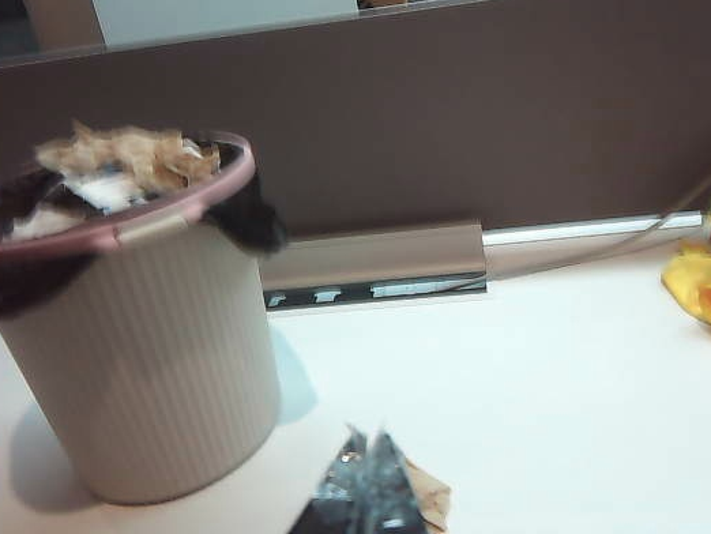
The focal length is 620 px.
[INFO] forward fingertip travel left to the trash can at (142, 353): 27.9 centimeters
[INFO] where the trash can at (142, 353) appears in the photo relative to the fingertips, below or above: above
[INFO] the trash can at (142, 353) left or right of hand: left
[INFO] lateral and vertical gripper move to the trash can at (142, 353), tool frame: left 21.2 centimeters, then down 26.3 centimeters
